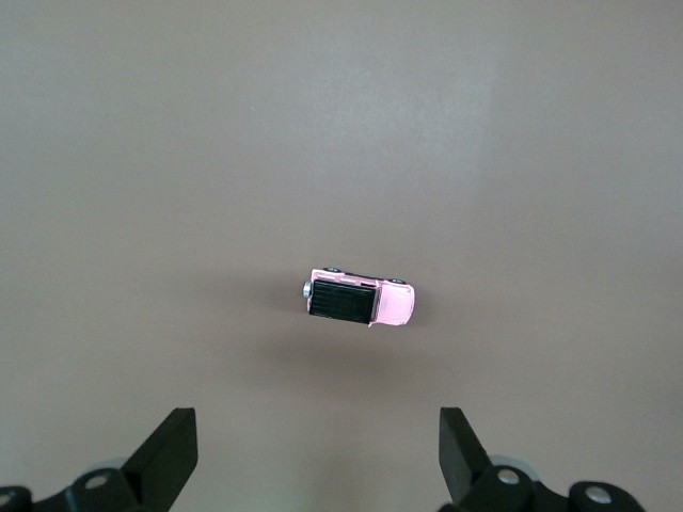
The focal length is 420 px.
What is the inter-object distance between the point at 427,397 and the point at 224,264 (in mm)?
309

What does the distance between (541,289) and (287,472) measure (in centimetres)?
40.9

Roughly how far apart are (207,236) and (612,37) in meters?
0.513

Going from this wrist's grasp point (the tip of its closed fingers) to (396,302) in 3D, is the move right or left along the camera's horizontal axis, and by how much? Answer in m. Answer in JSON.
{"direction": "right", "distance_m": 0.071}

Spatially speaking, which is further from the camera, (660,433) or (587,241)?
(660,433)

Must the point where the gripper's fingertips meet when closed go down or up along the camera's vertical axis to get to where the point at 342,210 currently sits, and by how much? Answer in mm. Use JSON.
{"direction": "up", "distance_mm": 122}

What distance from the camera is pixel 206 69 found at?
1.548 feet

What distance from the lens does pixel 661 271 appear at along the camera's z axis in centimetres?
49.5

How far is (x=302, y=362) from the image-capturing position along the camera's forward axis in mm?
531

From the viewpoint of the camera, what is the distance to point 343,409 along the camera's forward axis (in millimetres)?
540

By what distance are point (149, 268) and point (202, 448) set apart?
0.829ft

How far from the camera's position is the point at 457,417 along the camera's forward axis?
138 mm

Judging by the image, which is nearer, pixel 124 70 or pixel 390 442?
pixel 124 70

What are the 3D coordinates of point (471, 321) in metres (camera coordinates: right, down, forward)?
(0.158, 0.076, 0.515)

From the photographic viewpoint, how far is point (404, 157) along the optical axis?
0.482 m

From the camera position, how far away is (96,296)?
52.4 cm

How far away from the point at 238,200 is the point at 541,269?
0.376 m

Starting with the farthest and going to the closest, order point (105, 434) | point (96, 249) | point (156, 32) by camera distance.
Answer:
point (105, 434), point (96, 249), point (156, 32)

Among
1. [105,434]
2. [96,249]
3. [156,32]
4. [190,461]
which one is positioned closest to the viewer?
[190,461]

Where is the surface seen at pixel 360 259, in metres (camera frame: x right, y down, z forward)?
(0.019, -0.001, 0.506)

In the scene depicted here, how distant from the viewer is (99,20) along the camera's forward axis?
1.527 ft

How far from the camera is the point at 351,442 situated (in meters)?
0.548

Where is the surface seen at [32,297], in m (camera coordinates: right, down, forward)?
(-0.401, 0.047, 0.526)

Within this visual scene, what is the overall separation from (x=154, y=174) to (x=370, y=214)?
0.265m

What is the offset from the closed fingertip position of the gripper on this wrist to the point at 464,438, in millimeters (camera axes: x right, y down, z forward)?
(47, -8, -40)

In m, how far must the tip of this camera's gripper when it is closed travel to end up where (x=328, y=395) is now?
0.390

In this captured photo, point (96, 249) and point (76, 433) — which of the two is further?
point (76, 433)
